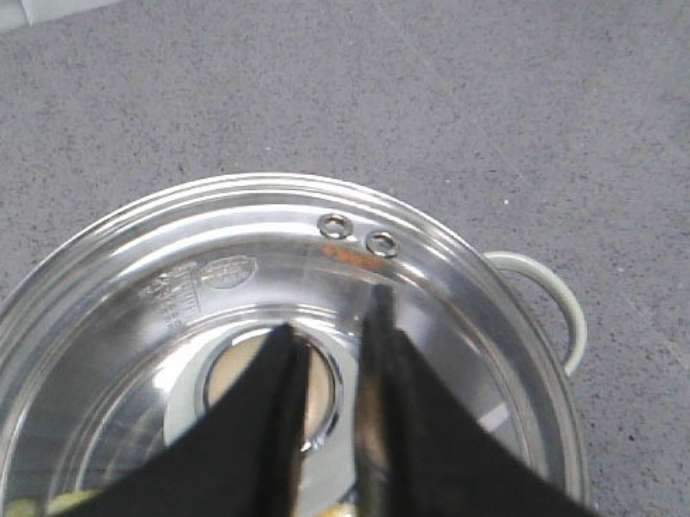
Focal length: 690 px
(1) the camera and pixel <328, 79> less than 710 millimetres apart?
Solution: yes
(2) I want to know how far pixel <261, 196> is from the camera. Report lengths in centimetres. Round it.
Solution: 31
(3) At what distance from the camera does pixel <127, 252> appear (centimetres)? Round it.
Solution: 30
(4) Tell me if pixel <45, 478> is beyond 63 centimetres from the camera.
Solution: no
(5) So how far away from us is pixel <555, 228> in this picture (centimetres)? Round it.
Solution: 49
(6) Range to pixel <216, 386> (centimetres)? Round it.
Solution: 22
